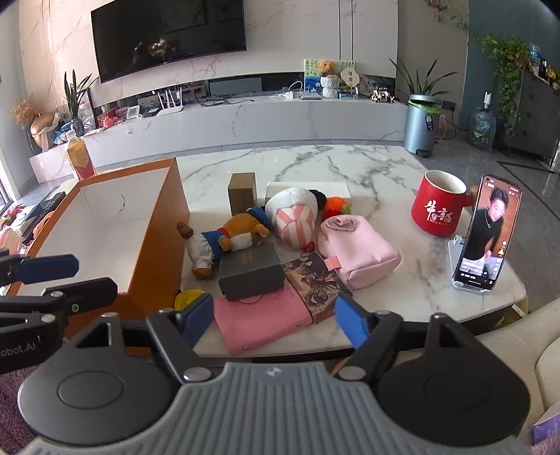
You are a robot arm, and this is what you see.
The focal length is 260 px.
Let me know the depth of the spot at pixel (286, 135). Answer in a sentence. The estimated depth of the spot at pixel (286, 135) from the camera is 1.83 metres.
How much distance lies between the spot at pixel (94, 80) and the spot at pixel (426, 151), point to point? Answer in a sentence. distance from the spot at pixel (94, 80) to the spot at pixel (426, 151) is roughly 2.69 metres
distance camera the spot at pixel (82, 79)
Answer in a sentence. The estimated depth of the spot at pixel (82, 79) from the camera is 1.49 metres.
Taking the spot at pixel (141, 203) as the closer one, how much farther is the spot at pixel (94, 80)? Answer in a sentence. The front-to-back separation from the spot at pixel (141, 203) back to the spot at pixel (94, 80) is 1.09 metres.
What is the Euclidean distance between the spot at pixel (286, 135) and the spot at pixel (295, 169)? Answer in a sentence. From the spot at pixel (286, 135) to the spot at pixel (295, 169) it is 1.34 metres.
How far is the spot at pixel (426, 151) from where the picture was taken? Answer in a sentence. In this image, the depth of the spot at pixel (426, 151) is roughly 1.65 metres.
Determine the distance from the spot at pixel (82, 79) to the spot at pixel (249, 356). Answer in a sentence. From the spot at pixel (82, 79) to the spot at pixel (249, 356) it is 2.48 metres.
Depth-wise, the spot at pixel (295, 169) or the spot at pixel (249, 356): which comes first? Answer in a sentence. From the camera's viewpoint, the closer of the spot at pixel (295, 169) and the spot at pixel (249, 356) is the spot at pixel (249, 356).
